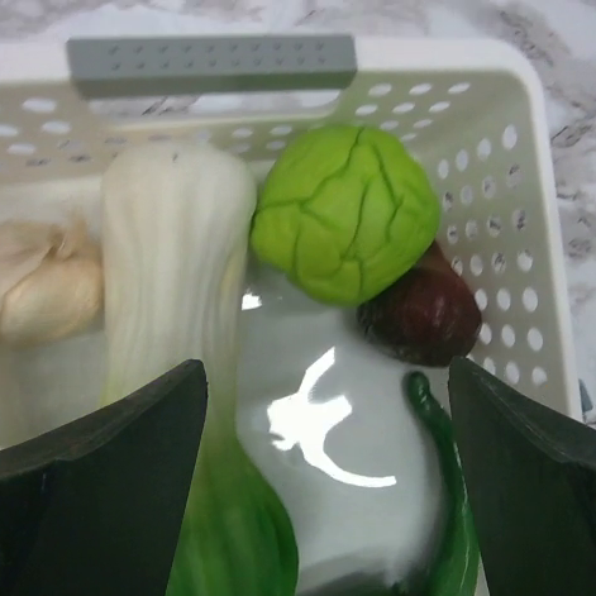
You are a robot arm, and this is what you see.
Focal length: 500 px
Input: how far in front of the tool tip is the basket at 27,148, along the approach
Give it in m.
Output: 0.065 metres
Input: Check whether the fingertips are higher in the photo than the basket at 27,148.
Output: no
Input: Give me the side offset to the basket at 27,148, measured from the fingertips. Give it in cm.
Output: 9.9 centimetres to the left
